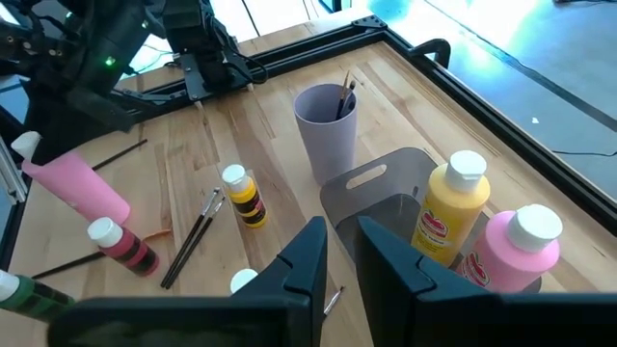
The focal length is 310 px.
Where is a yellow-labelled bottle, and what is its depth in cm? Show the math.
Position in the image: (459, 187)
Edge pixels: (428, 192), (476, 218)
Size in pixels = sqrt((476 - 428)**2 + (218 - 192)**2) = 55 px
Actual size ~ 4.6 cm
Depth = focal length * actual size / size in pixels = 310 * 4.6 / 55 = 25.9 cm
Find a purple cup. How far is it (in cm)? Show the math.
Position in the image: (329, 134)
Edge pixels: (303, 139), (355, 124)
Size in pixels = sqrt((355 - 303)**2 + (139 - 124)**2) = 54 px
Actual size ~ 6.5 cm
Depth = focal length * actual size / size in pixels = 310 * 6.5 / 54 = 37.3 cm
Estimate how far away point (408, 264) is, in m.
0.069
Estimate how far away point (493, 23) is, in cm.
223.8
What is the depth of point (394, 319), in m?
0.067
